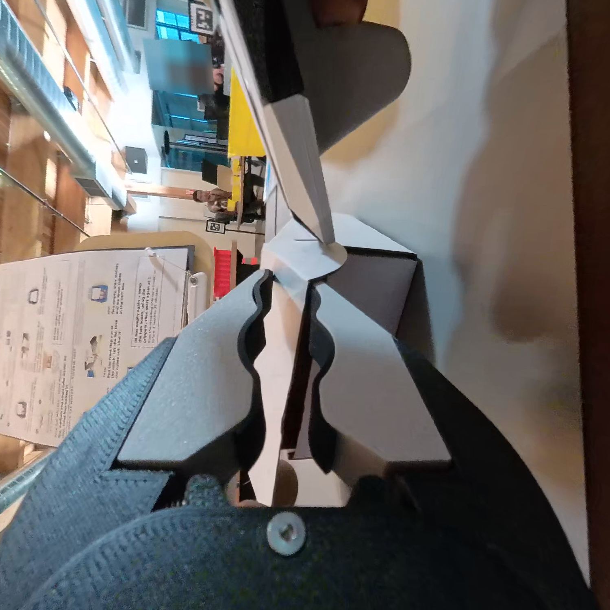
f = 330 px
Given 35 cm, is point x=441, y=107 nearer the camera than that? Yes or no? Yes.
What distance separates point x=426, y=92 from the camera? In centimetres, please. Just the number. 18.4
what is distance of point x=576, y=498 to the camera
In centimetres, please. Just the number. 9.9
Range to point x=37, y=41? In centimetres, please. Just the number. 386.3
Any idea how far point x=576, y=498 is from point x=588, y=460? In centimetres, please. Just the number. 1.3
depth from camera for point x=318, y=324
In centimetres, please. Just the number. 10.4
